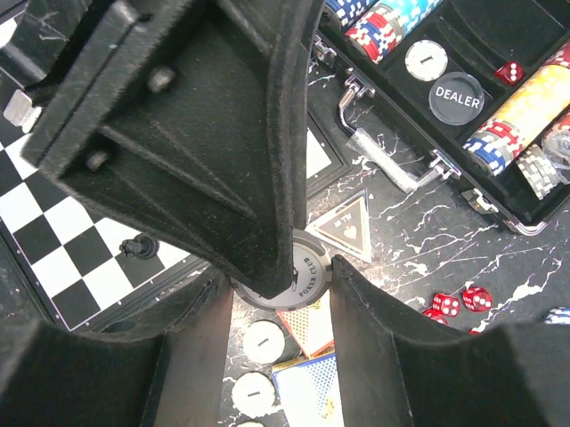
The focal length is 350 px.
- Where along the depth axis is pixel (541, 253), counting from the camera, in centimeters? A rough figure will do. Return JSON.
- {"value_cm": 33}
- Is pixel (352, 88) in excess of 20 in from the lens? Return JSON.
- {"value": false}
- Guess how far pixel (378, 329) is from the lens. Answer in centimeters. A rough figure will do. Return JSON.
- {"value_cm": 7}
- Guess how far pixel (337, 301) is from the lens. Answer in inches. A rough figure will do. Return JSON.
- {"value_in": 5}
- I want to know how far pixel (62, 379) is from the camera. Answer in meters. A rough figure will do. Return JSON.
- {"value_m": 0.04}
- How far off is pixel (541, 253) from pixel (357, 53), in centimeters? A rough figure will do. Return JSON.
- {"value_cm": 25}
